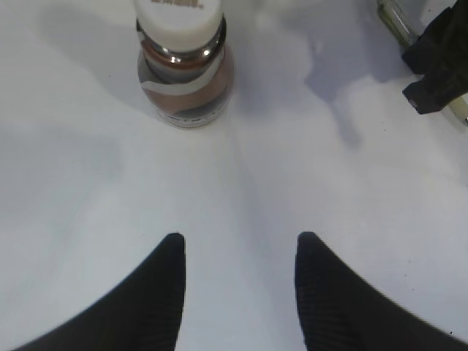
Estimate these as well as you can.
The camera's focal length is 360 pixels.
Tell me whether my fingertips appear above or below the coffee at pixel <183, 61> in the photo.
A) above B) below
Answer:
B
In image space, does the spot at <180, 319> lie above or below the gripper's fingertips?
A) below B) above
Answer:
A
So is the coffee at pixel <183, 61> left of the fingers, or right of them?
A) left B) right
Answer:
A
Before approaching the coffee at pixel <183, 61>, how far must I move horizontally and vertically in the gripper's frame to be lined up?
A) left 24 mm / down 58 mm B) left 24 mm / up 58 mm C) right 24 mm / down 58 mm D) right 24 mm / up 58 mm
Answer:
B
